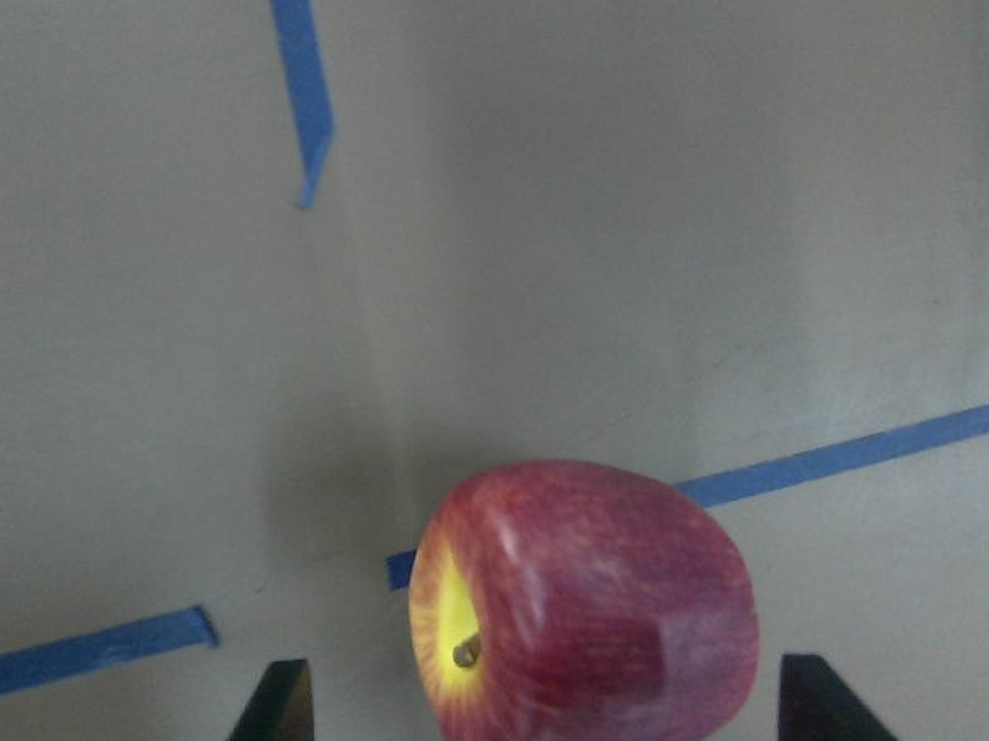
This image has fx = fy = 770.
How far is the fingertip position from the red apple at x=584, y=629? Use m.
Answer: 0.015
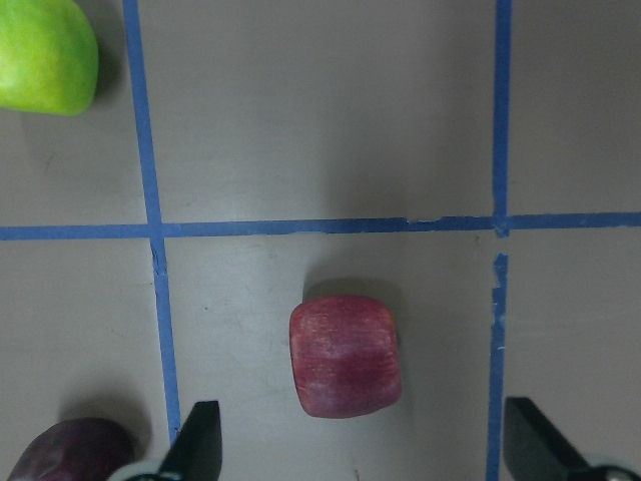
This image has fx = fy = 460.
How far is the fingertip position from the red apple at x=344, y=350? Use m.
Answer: 0.110
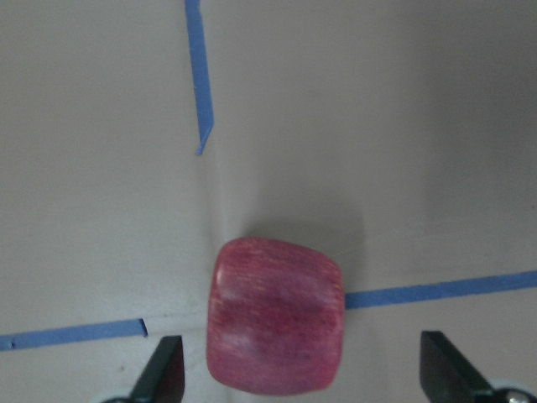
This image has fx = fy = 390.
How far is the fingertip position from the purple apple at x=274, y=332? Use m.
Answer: 0.026
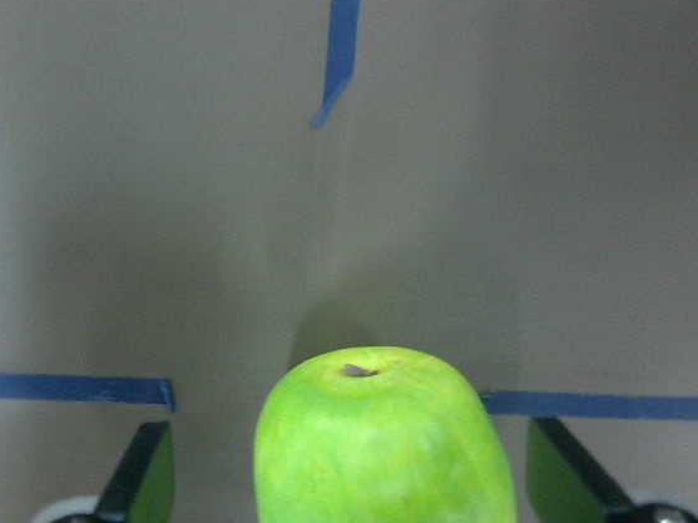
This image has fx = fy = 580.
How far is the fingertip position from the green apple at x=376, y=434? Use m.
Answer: 0.009
